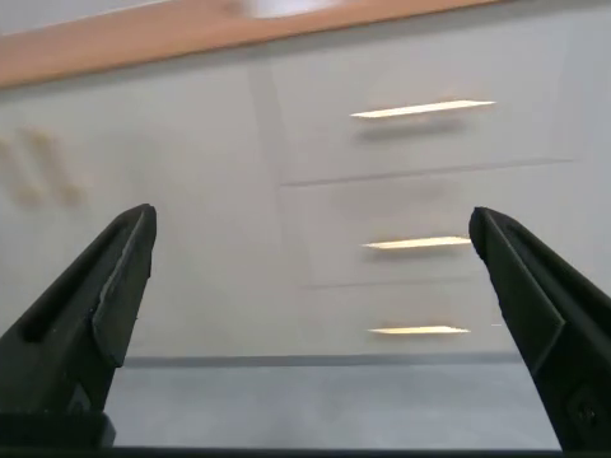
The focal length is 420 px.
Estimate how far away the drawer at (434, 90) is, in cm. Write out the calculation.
Real size ≈ 36.9 cm
Opposite edges: (279, 105), (579, 78)
Apparent size = √((579 - 279)² + (105 - 78)²) = 301 px
Depth = focal length · real size / apparent size = 420 · 36.9 / 301 = 51.5 cm
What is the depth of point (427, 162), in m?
0.582
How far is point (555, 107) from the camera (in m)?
0.516
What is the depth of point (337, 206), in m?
0.646
